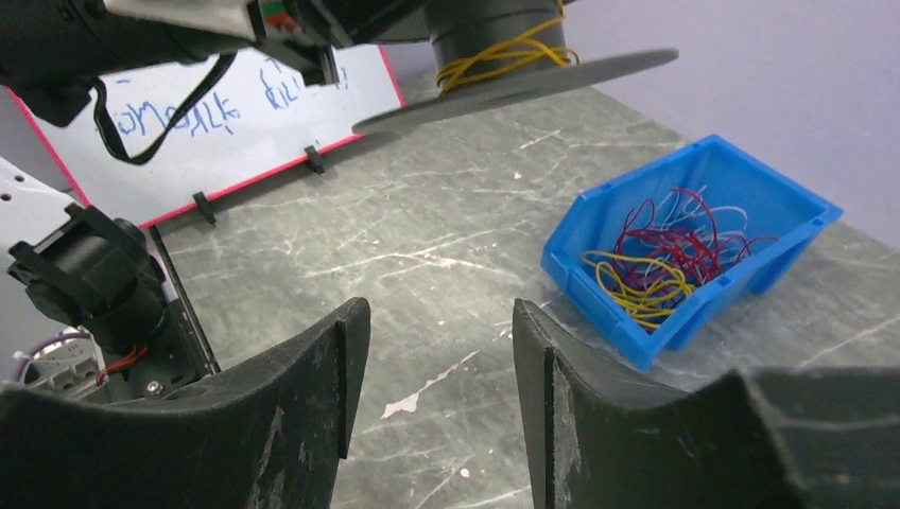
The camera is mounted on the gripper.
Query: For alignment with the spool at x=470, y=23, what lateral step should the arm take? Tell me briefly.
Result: 1.2 cm right, roughly.
